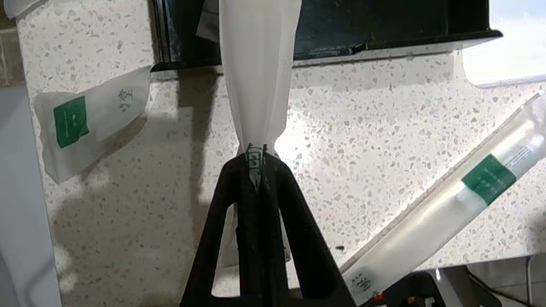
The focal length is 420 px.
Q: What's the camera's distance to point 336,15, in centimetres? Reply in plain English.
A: Relative to the camera, point 336,15 sits at a depth of 30.3 centimetres.
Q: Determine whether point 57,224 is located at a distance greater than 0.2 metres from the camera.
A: yes
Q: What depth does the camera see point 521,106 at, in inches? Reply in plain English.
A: The z-distance from the camera to point 521,106 is 13.2 inches.
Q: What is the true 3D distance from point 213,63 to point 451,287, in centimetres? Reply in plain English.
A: The 3D distance between point 213,63 and point 451,287 comes to 89.3 centimetres.
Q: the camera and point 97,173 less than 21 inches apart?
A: yes
